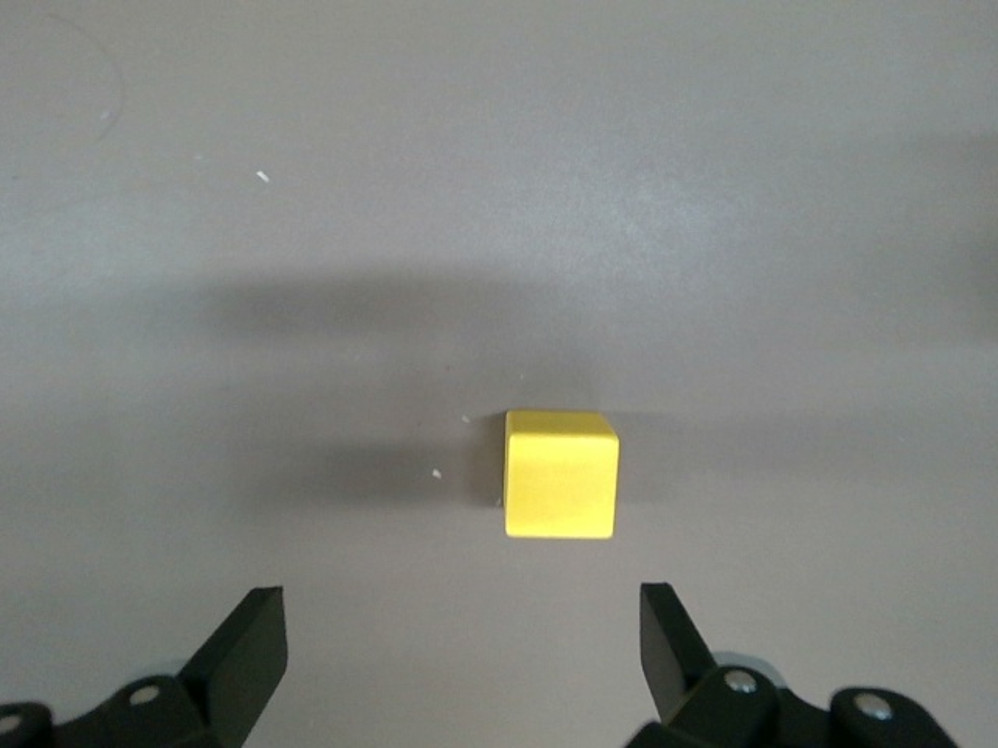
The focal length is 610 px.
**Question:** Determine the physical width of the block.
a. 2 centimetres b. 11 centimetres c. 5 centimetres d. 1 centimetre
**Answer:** c

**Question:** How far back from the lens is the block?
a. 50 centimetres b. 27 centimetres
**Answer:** b

